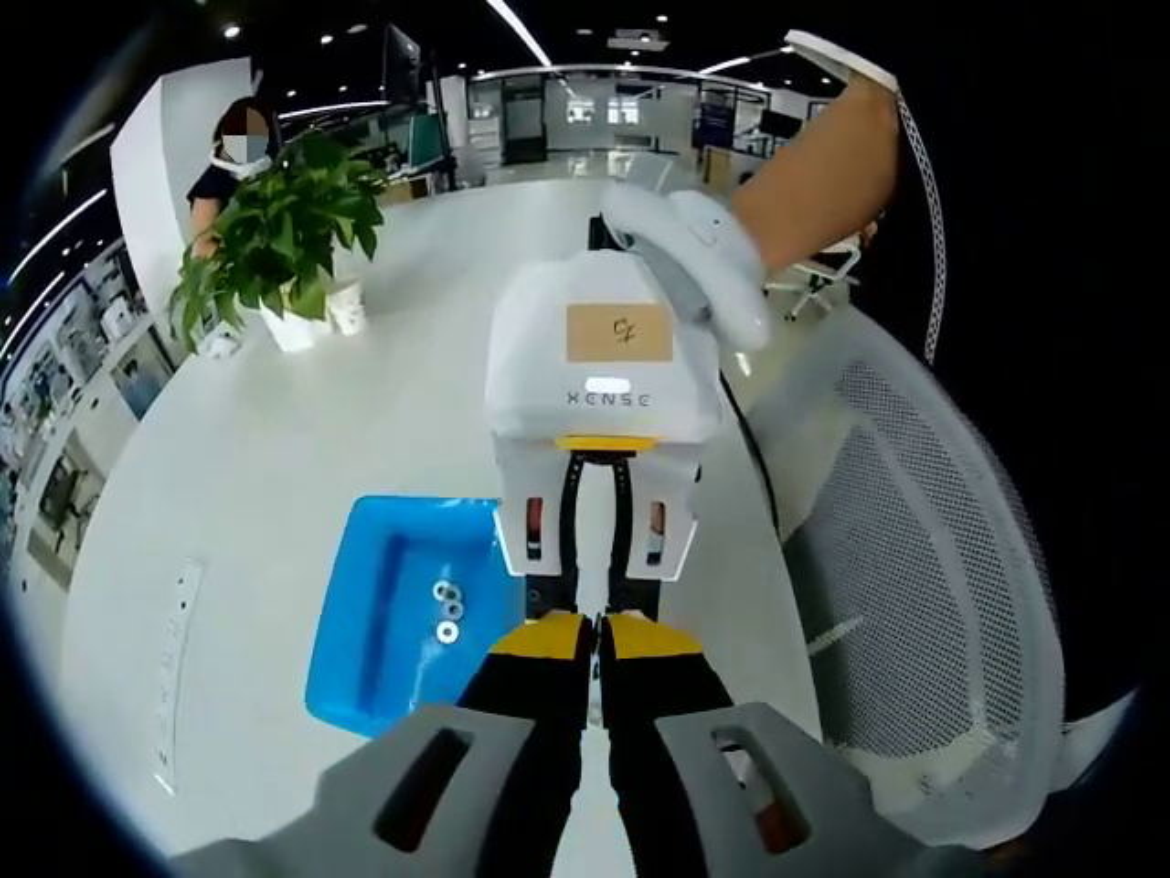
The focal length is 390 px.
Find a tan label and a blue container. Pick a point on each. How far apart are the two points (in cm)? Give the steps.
Tan label: pixel (607, 333), depth ~ 9.2 cm
Blue container: pixel (379, 663), depth ~ 21.0 cm
Gap across the image ~ 24.0 cm
Depth gap = 21.0 - 9.2 = 11.8 cm
Distance = sqrt(gap across the image**2 + depth gap**2) = sqrt(24.0**2 + 11.8**2) = 26.7 cm
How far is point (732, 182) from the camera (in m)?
3.807
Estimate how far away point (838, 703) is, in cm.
19.9
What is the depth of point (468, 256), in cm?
69.7
